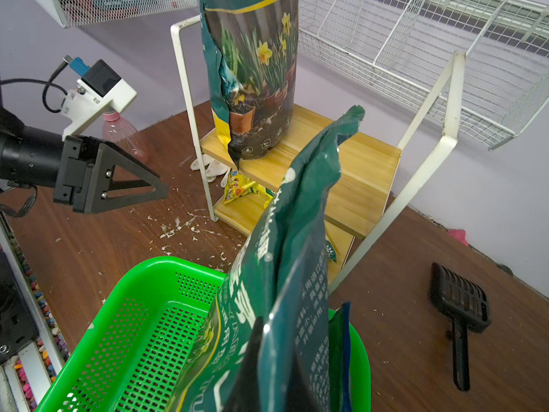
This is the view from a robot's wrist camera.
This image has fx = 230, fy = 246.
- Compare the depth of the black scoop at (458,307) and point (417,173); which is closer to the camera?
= point (417,173)
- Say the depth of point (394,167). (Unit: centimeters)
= 38.5
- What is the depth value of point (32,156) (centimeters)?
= 20.9
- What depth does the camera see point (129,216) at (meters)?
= 0.503
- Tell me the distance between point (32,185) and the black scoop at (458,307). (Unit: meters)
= 0.661
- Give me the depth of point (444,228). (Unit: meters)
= 0.622
